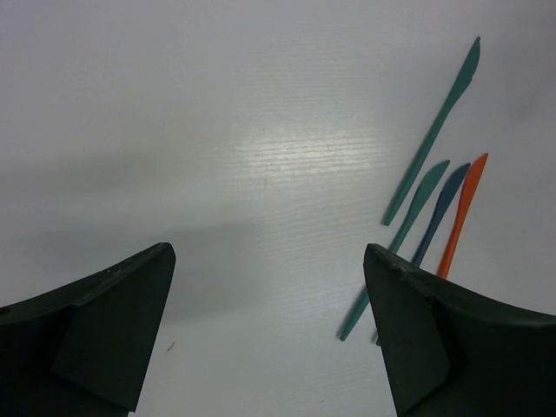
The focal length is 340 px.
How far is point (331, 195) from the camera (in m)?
0.28
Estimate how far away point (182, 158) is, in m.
0.26
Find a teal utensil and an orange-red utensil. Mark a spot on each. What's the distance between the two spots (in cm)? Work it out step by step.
Teal utensil: pixel (464, 78), depth ≈ 30.0 cm
Orange-red utensil: pixel (475, 171), depth ≈ 31.3 cm
Offset across the image ≈ 8.3 cm
Depth offset = 31.3 − 30.0 = 1.3 cm
Total distance = √(offset across the image² + depth offset²) = √(8.3² + 1.3²) = 8.4 cm
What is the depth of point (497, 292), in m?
0.34
